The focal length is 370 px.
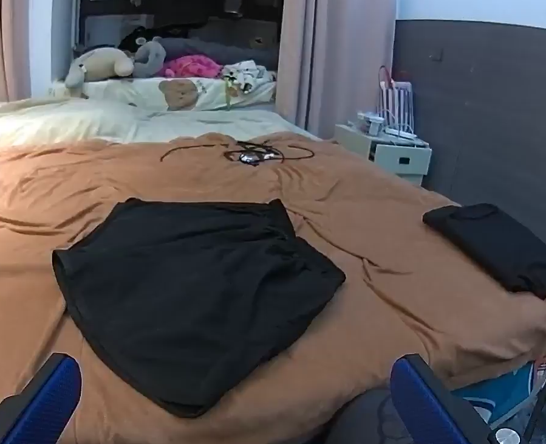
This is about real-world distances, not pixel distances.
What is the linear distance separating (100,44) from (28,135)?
1347 millimetres

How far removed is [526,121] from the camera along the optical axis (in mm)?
1301

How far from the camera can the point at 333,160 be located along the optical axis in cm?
105.4

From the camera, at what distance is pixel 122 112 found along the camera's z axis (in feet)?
4.209

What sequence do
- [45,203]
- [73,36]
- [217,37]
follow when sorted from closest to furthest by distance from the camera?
[45,203], [73,36], [217,37]

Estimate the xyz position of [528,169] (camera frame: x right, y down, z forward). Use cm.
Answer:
(110.6, -24.0, 132.6)

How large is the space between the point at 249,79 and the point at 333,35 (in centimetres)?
52.1

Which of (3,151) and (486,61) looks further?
(486,61)

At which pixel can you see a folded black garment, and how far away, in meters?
(500,253), 0.600 meters

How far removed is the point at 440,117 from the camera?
179.5 cm

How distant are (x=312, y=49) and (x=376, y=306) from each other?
169.9 centimetres

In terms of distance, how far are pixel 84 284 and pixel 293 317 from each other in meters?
0.252

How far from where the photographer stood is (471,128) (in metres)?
1.609

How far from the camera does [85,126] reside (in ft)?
3.665

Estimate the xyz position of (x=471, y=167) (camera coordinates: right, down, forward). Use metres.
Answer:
(0.979, -0.275, 1.637)

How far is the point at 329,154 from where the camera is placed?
1.130 metres

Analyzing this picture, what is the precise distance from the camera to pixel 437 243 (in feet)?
2.222

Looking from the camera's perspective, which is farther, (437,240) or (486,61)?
(486,61)
